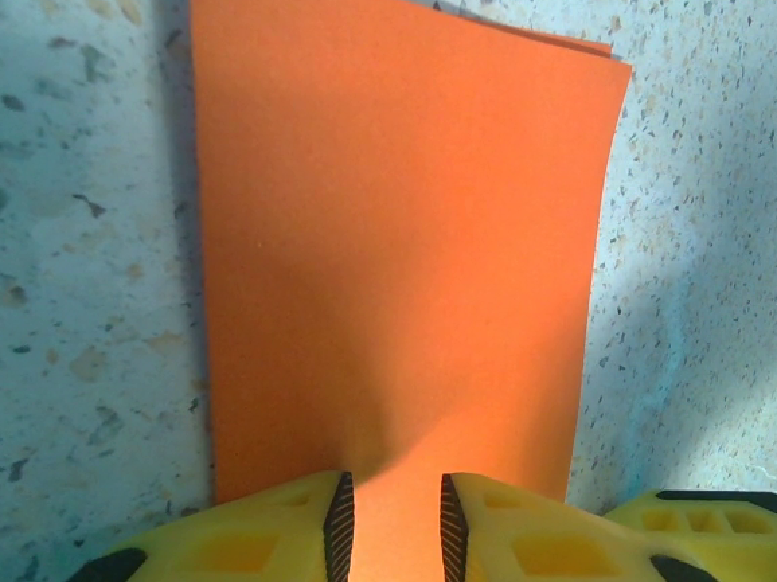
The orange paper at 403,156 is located 2.3 inches from the end effector's fingertips.
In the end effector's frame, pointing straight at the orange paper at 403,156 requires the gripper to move up.
